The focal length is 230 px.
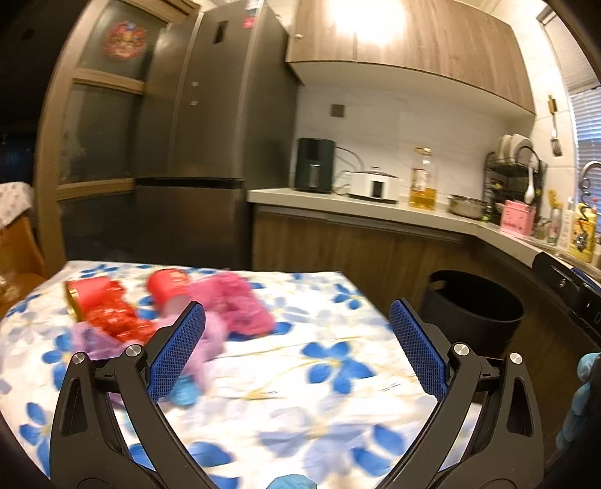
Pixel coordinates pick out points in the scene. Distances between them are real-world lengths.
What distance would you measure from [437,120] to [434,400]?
151.6 centimetres

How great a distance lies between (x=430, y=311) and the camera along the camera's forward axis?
322 mm

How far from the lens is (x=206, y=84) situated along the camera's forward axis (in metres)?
0.764

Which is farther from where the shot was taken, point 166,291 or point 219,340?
point 166,291

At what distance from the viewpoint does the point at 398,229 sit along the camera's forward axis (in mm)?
836

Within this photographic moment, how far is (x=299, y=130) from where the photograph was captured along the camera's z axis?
1377 millimetres

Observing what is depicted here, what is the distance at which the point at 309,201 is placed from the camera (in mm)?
896

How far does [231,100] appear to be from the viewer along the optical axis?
0.758m

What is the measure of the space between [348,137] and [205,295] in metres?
1.318

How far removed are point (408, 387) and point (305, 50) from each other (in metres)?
1.394

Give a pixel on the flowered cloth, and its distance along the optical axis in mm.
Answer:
[331, 361], 261 mm

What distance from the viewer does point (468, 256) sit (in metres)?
0.768

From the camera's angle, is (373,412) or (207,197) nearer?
(373,412)

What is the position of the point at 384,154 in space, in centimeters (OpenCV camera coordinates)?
(53.0, -51.9, 126.9)

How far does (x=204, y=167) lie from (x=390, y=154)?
105.9cm

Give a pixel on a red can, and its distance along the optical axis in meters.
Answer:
(169, 292), 0.284 meters

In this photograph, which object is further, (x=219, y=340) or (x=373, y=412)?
(x=219, y=340)

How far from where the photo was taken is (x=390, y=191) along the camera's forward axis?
1.045 metres

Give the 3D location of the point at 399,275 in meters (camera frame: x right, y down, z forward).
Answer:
(0.420, 0.147, 0.873)
